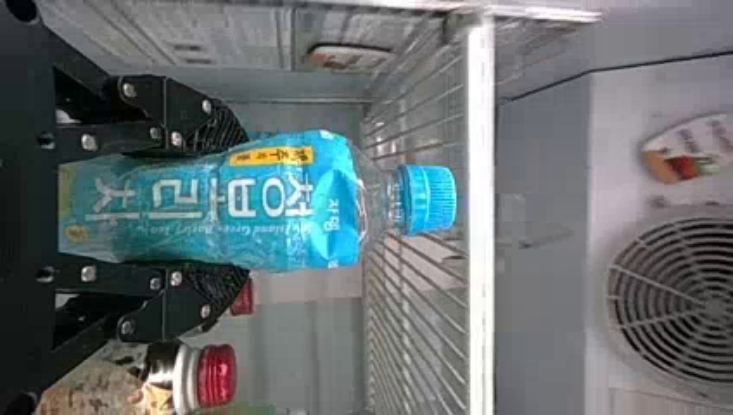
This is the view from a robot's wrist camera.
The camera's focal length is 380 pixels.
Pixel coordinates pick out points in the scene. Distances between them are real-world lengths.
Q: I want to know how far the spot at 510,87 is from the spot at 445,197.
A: 0.338 m
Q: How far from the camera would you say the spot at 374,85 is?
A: 0.406 m
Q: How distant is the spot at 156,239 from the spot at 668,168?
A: 0.420 m
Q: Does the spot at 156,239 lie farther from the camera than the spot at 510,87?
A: no
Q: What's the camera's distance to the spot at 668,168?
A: 0.351 m
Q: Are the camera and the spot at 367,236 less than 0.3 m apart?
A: yes
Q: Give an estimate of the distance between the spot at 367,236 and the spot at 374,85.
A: 0.285 m
